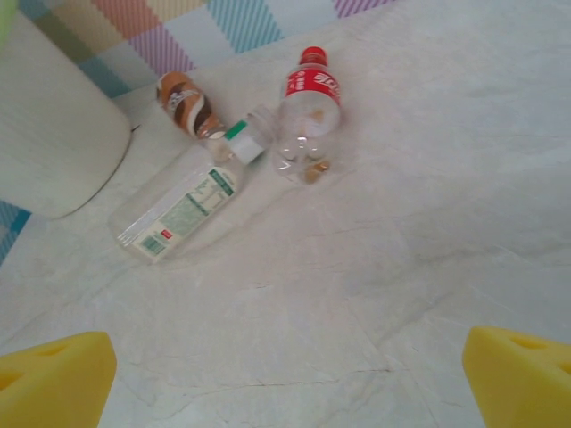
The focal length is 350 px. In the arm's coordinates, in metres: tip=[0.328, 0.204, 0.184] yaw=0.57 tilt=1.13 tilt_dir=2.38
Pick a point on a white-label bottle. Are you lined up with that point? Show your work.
White-label bottle: at (178, 212)
Going straight down, the gripper lands at: (406, 411)
Offset right in the image ≈ -0.175 m
Offset up in the image ≈ 0.176 m
Image right, in the arm's axes = (cos(yaw), sin(yaw)) = (cos(0.57), sin(0.57)) = (0.842, 0.540)
Image up, in the arm's axes = (-sin(yaw), cos(yaw)) = (-0.540, 0.842)
Move = offset right × image right + offset up × image up = -0.175 × (0.842, 0.540) + 0.176 × (-0.540, 0.842) = (-0.242, 0.054) m
Goal = tip + move = (0.328, 0.204) + (-0.242, 0.054) = (0.086, 0.258) m
Length of the move = √((-0.242)² + 0.054²) = 0.248 m
Lined up (within 0.02 m)? 0.248 ≥ 0.02, so no
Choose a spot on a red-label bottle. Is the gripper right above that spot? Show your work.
Red-label bottle: at (308, 111)
Going straight down, the gripper lands at: (406, 411)
Offset right in the image ≈ -0.028 m
Offset up in the image ≈ 0.229 m
Image right, in the arm's axes = (cos(yaw), sin(yaw)) = (cos(0.57), sin(0.57)) = (0.842, 0.540)
Image up, in the arm's axes = (-sin(yaw), cos(yaw)) = (-0.540, 0.842)
Move = offset right × image right + offset up × image up = -0.028 × (0.842, 0.540) + 0.229 × (-0.540, 0.842) = (-0.147, 0.178) m
Goal = tip + move = (0.328, 0.204) + (-0.147, 0.178) = (0.181, 0.382) m
Length of the move = √((-0.147)² + 0.178²) = 0.231 m
Lined up (within 0.02 m)? 0.231 ≥ 0.02, so no
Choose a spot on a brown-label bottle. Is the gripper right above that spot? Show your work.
Brown-label bottle: at (186, 100)
Going straight down, the gripper lands at: (406, 411)
Offset right in the image ≈ -0.185 m
Offset up in the image ≈ 0.341 m
Image right, in the arm's axes = (cos(yaw), sin(yaw)) = (cos(0.57), sin(0.57)) = (0.842, 0.540)
Image up, in the arm's axes = (-sin(yaw), cos(yaw)) = (-0.540, 0.842)
Move = offset right × image right + offset up × image up = -0.185 × (0.842, 0.540) + 0.341 × (-0.540, 0.842) = (-0.340, 0.187) m
Goal = tip + move = (0.328, 0.204) + (-0.340, 0.187) = (-0.012, 0.391) m
Length of the move = √((-0.340)² + 0.187²) = 0.388 m
Lined up (within 0.02 m)? 0.388 ≥ 0.02, so no
